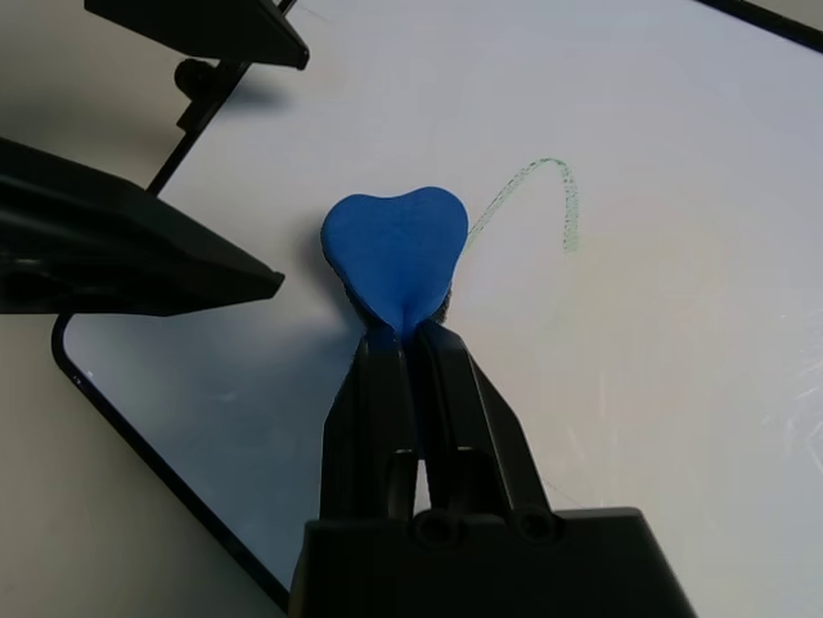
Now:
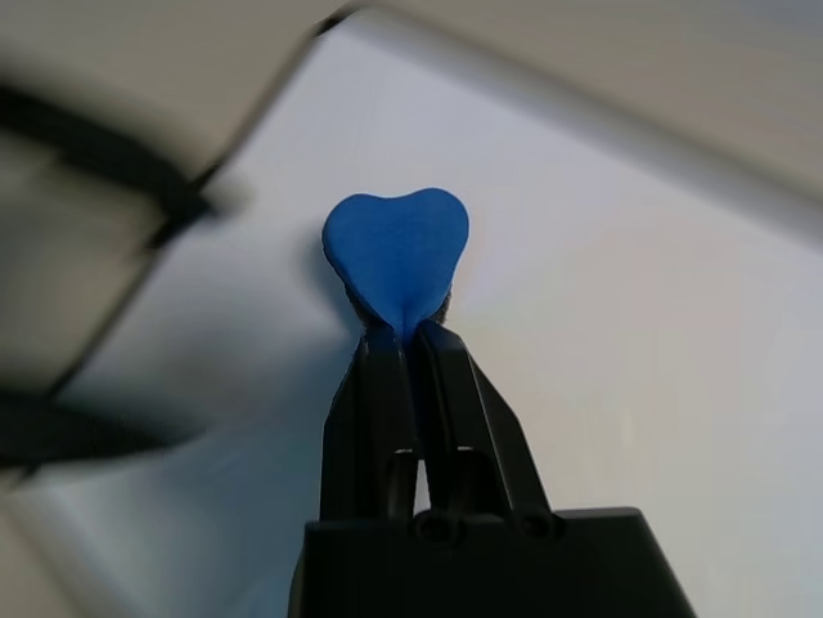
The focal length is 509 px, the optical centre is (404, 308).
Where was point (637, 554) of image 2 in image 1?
on the gripper
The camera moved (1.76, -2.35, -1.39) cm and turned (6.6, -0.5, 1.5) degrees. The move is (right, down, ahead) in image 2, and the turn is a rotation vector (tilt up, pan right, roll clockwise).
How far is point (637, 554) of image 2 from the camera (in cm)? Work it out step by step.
Same point in image 1: it moves with the camera, so can't triangulate
Estimated depth ≈ 6.4 cm
